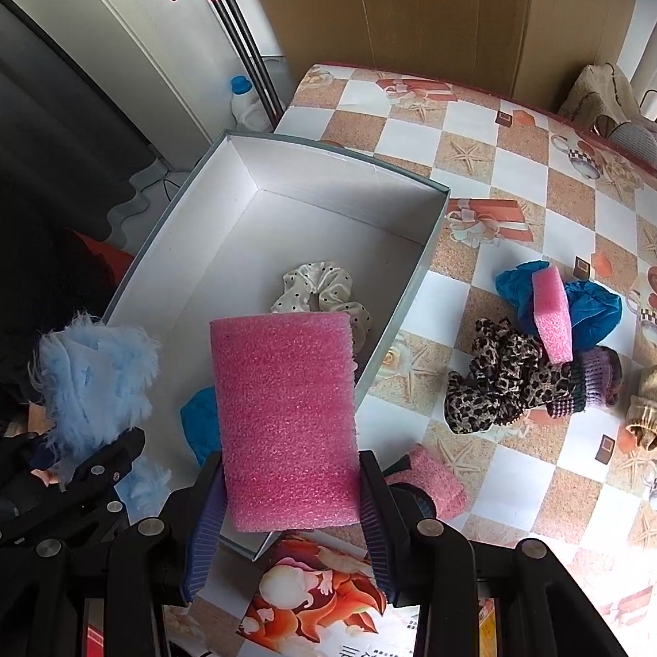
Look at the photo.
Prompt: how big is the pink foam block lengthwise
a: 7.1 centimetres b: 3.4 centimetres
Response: a

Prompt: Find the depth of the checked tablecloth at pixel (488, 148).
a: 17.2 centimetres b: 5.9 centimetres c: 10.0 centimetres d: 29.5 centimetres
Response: d

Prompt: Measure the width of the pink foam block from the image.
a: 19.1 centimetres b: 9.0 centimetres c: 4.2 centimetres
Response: c

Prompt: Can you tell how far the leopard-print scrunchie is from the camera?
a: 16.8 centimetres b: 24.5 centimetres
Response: b

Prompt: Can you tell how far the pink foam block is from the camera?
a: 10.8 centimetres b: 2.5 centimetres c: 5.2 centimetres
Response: a

